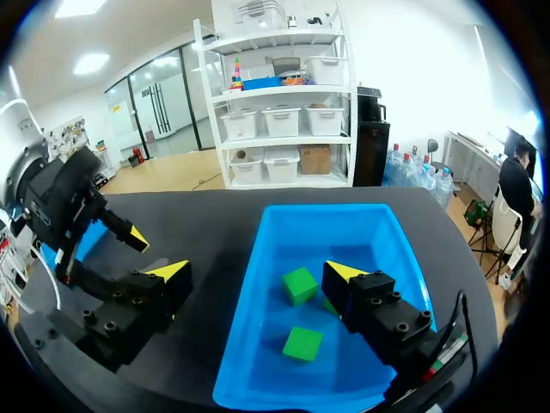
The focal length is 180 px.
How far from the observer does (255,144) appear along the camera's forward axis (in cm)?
137.0

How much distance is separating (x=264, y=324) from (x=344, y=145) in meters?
1.729

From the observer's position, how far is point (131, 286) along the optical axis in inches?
2.45

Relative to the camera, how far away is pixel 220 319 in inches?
7.10

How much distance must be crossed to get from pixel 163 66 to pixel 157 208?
3.577 meters

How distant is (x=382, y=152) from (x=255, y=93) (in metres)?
1.154

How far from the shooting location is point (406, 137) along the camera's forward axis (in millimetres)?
1386

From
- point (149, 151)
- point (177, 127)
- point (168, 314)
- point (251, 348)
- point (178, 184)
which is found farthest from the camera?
point (149, 151)

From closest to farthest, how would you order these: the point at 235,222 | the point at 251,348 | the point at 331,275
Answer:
1. the point at 331,275
2. the point at 251,348
3. the point at 235,222

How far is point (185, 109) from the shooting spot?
9.358 ft

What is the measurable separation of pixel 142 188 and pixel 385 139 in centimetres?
298.4

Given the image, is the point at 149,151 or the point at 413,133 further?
the point at 149,151

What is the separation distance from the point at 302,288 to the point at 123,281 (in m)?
0.165

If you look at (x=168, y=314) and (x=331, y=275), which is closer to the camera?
(x=168, y=314)

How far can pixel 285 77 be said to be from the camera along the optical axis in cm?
121.8

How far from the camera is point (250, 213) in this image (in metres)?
0.349

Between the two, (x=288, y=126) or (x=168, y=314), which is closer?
(x=168, y=314)

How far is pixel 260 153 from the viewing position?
4.990 feet

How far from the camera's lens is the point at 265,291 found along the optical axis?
0.629 feet

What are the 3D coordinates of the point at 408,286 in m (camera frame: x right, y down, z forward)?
(0.142, 0.085, 0.121)

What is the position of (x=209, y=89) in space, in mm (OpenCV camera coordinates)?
(-429, -871, 1190)

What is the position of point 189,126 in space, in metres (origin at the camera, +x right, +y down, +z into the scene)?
(-1.409, -1.402, 3.042)

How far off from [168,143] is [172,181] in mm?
1541
